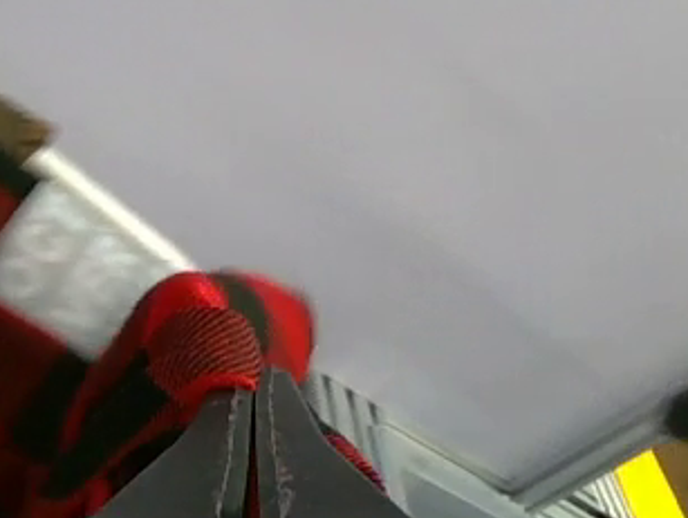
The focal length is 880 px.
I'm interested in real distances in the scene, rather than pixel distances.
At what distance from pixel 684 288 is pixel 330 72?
36.8cm

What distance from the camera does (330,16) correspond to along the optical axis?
21.01 inches

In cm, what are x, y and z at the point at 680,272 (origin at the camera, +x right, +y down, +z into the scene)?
(26.9, 1.1, 72.7)

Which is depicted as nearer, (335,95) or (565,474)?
(335,95)

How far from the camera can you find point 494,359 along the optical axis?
767 millimetres

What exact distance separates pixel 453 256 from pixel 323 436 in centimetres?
57.8

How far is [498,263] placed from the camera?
0.691 meters

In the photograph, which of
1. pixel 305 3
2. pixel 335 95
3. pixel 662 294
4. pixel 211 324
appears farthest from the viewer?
pixel 662 294

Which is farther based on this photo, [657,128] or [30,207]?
[657,128]

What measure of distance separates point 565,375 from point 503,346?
0.256 ft

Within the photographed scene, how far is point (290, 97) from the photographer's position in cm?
56.5

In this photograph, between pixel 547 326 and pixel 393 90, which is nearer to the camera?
pixel 393 90

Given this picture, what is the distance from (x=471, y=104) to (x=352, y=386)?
285 millimetres

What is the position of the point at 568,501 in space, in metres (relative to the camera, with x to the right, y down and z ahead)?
(0.247, 0.269, 0.989)

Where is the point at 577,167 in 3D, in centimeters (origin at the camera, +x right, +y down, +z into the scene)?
(16.5, -6.5, 64.0)

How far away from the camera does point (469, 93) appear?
58.4 cm

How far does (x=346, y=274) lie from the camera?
67.4cm

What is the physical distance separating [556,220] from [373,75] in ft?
0.648

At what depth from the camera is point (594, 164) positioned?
0.641 m

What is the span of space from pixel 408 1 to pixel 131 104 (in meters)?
0.184

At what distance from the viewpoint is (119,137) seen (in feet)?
1.849

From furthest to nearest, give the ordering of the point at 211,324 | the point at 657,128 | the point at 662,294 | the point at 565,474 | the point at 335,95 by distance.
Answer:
the point at 565,474 > the point at 662,294 > the point at 657,128 > the point at 335,95 > the point at 211,324

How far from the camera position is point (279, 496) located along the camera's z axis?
8.7cm
